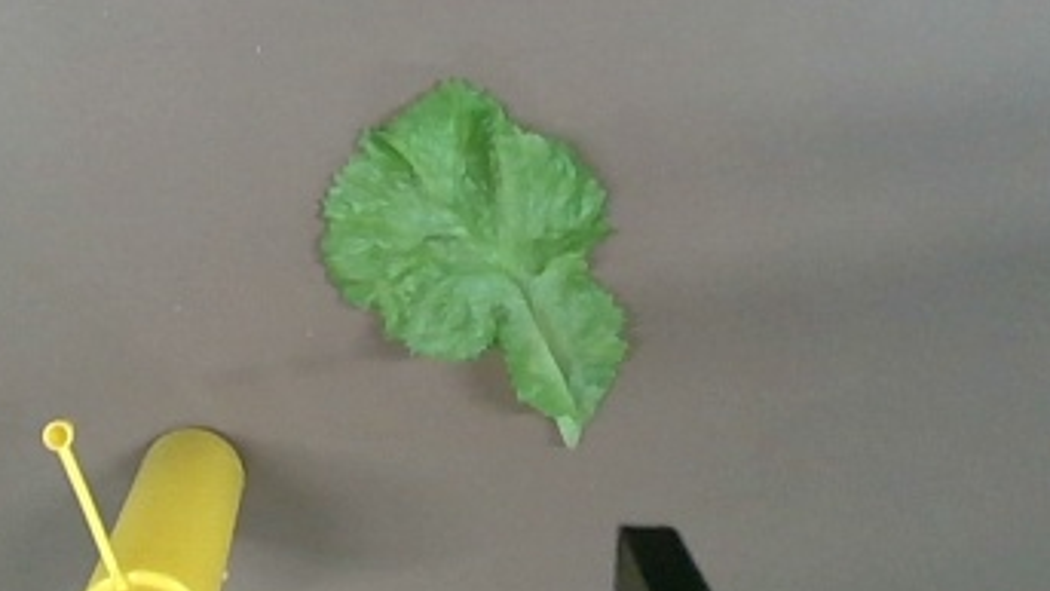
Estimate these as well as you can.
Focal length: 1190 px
1. Check whether the width of the lettuce leaf is under 340 mm. (Y/N)
Y.
2. How far is the lettuce leaf from where the picture was taken? Roughly is fine.
The camera sees the lettuce leaf at a depth of 520 mm.
